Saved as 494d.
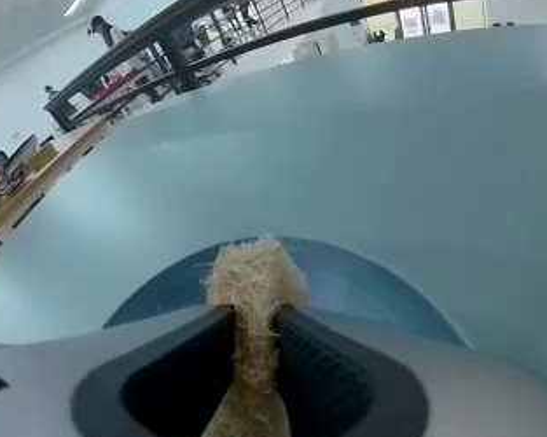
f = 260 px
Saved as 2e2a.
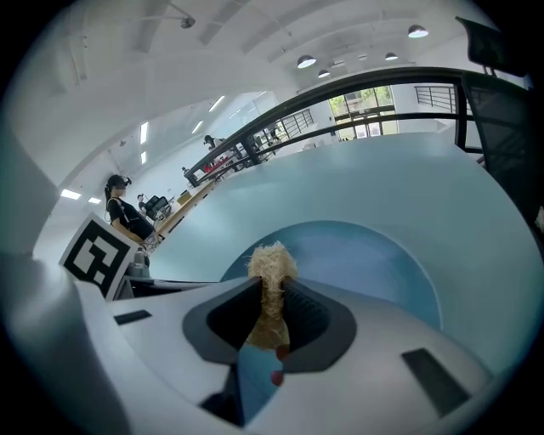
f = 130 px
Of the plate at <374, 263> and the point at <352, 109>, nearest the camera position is the plate at <374, 263>.
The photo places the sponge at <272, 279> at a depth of 99 millimeters.
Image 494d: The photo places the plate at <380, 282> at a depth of 144 millimeters.
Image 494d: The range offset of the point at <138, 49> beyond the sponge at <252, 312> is 767 millimeters.
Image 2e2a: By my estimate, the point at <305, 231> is 186 millimeters from the camera.
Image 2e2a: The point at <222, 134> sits 5131 millimeters from the camera.
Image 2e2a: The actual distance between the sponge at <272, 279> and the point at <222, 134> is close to 6625 millimeters.
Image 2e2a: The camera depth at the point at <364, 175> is 248 millimeters.
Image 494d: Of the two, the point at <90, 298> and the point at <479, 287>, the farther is the point at <90, 298>.
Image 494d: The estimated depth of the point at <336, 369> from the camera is 74 millimeters.
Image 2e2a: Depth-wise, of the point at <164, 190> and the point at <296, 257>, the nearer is the point at <296, 257>.
